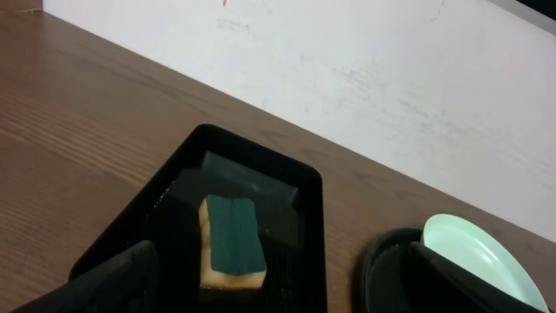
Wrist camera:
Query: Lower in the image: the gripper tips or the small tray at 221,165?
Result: the gripper tips
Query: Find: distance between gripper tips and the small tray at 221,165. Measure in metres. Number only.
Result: 0.310
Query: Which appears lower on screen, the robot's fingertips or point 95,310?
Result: point 95,310
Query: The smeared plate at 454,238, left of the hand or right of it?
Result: right
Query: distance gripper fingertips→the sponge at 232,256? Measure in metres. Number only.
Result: 0.165
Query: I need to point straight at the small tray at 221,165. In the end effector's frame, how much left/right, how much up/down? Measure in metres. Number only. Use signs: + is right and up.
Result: [-0.082, -0.111]
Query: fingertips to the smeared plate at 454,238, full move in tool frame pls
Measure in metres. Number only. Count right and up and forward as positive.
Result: [0.272, -0.233, 0.265]
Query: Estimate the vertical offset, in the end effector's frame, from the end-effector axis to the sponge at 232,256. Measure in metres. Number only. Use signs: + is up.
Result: -0.114
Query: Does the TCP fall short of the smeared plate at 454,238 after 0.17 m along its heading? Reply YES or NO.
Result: YES
